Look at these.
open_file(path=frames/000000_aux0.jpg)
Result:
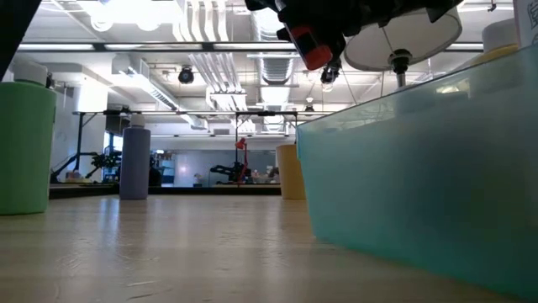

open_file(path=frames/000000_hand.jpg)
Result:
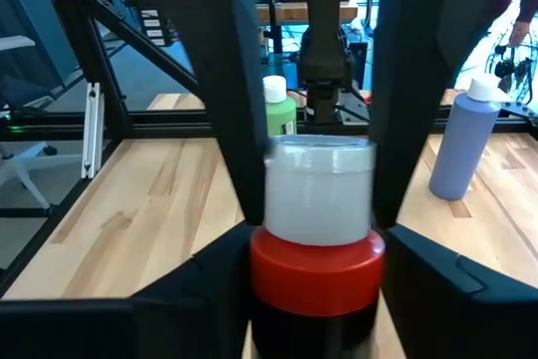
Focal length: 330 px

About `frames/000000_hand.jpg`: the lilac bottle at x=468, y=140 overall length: 162 mm.
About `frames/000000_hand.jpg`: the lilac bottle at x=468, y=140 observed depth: 384 mm.
